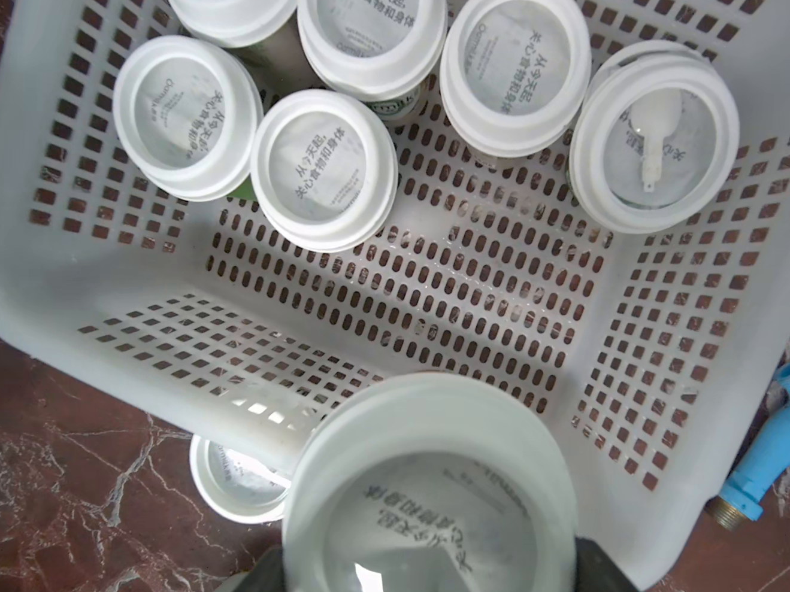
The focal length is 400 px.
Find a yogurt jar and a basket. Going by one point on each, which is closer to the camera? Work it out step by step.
Yogurt jar: at (371, 23), depth ≈ 19.3 cm
Basket: at (231, 329), depth ≈ 25.6 cm
Compare the depths: 19.3 < 25.6
Closer: yogurt jar
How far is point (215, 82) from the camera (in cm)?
19.9
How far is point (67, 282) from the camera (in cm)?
21.2
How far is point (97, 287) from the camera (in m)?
0.224
